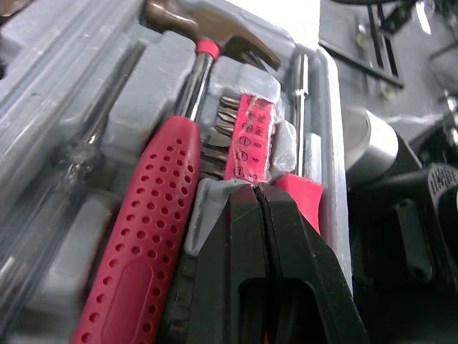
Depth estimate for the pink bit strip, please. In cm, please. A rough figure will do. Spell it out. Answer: twelve centimetres
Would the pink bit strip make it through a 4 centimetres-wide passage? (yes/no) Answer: yes
